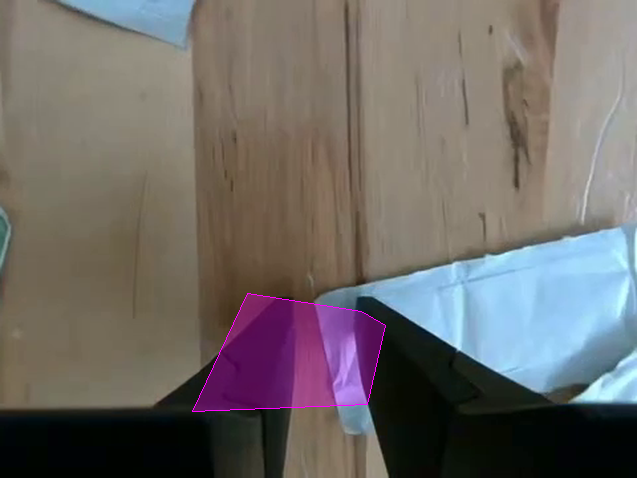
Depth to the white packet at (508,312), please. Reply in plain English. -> Relative to the camera, the white packet at (508,312) sits at a depth of 10.9 cm.
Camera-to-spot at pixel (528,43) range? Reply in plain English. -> The distance between the lens and the spot at pixel (528,43) is 10.0 cm.
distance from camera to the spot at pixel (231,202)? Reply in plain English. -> The range from the camera to the spot at pixel (231,202) is 9.6 cm.
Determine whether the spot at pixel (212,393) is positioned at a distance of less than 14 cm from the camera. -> Yes
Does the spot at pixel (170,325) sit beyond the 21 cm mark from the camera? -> No
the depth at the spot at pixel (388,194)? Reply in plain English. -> In camera coordinates, the spot at pixel (388,194) has a depth of 10.1 cm.
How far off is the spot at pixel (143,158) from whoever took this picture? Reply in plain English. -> Judging by eye, the spot at pixel (143,158) is 9.3 cm from the camera.
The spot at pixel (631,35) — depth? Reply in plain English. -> From where the picture was taken, the spot at pixel (631,35) is about 10.3 cm away.
